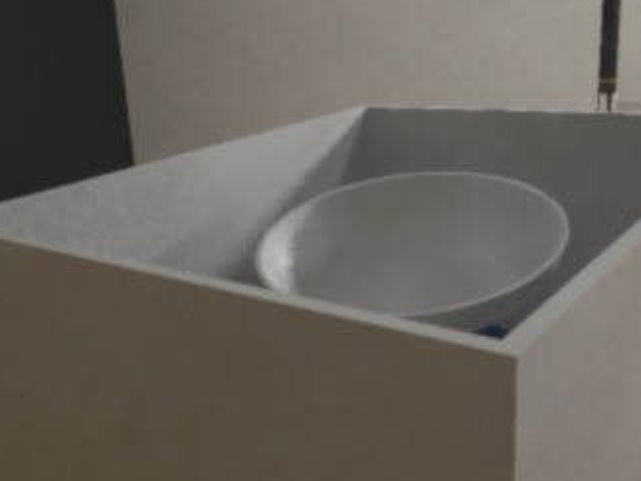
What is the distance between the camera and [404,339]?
0.735 ft

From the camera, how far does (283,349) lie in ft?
0.832

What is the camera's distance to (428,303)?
0.448m

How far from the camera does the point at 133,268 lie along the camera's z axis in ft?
0.949

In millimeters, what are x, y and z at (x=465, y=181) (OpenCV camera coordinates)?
(90, -37, 498)

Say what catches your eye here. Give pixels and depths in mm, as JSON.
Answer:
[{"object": "bowl", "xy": [420, 248], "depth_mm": 500}]

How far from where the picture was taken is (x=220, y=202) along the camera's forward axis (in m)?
0.537

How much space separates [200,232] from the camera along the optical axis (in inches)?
20.67

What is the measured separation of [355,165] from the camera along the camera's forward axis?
0.669 metres

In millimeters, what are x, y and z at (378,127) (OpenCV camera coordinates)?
(49, -96, 672)

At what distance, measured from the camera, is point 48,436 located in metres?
0.361
